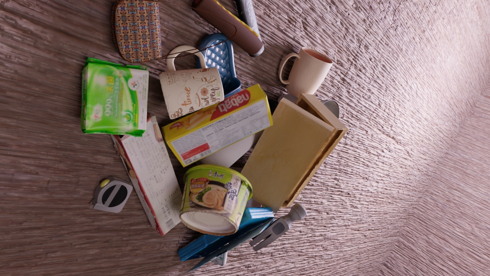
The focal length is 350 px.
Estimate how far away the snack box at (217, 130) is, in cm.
67.2
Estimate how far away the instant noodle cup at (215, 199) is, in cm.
70.5
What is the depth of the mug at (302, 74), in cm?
82.3
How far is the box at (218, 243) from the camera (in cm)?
81.6
